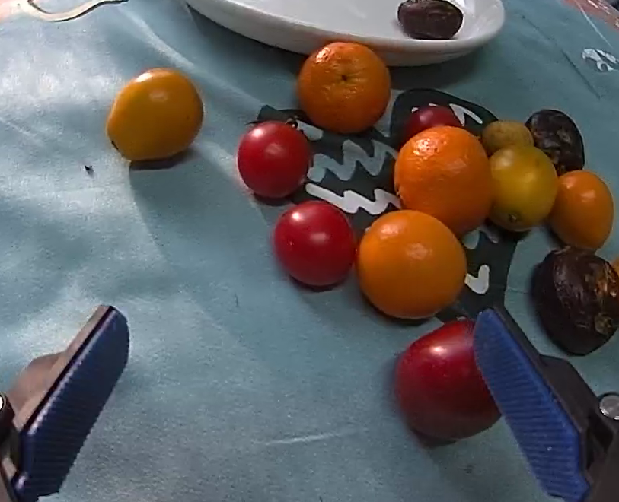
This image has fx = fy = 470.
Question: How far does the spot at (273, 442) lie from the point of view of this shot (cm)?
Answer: 13.9 centimetres

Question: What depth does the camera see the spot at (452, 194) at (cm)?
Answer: 17.2 centimetres

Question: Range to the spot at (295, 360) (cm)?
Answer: 15.6 centimetres

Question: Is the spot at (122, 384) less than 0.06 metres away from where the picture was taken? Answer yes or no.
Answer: no

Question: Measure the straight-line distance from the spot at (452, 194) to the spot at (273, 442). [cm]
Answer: 10.9 centimetres

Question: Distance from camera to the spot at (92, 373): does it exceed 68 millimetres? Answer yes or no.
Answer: yes

